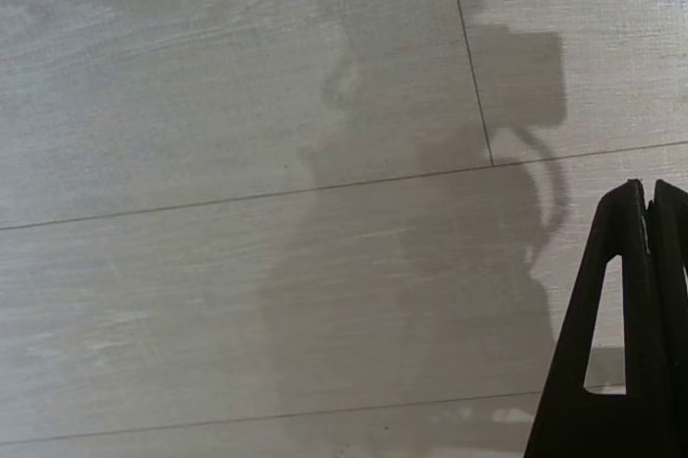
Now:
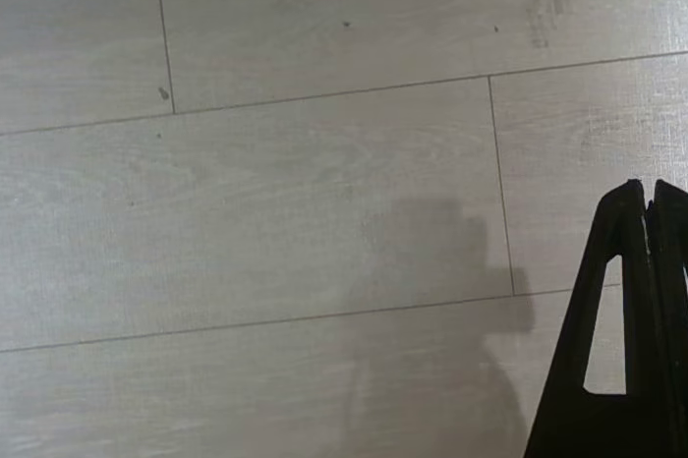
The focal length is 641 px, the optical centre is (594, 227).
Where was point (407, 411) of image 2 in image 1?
[378, 299]
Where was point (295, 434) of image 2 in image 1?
[255, 324]
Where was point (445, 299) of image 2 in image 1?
[406, 173]
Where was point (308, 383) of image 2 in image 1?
[257, 272]
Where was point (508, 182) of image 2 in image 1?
[471, 16]
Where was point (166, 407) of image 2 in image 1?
[100, 299]
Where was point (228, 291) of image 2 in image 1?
[131, 169]
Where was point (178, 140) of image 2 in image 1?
out of view
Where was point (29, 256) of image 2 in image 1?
out of view
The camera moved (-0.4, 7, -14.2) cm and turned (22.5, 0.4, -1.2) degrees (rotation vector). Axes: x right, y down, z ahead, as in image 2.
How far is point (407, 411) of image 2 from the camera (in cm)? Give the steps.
In image 1: (378, 299)
Lens distortion: small
With the camera's turn undone = (378, 299) rotated by (-22.5, -0.4, 1.2) degrees = (339, 576)
Parallax in y = 576 - 411 = 165 px
Pixels from centre = 576 - 227 = 349 px
Depth = (focal length × move down - pixels from centre × move ahead) / parallax = (641 × 7 - 349 × (-14.2)) / 165 = (4487 - (-4955.8)) / 165 = 9442.8 / 165 = 57.2 cm
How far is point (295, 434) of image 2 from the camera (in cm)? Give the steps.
In image 1: (255, 324)
Lens distortion: small
With the camera's turn undone = (255, 324) rotated by (-22.5, -0.4, 1.2) degrees = (192, 606)
Parallax in y = 606 - 434 = 172 px
Pixels from centre = 606 - 227 = 379 px
Depth = (focal length × move down - pixels from centre × move ahead) / parallax = (641 × 7 - 379 × (-14.2)) / 172 = (4487 - (-5381.8)) / 172 = 9868.8 / 172 = 57.4 cm
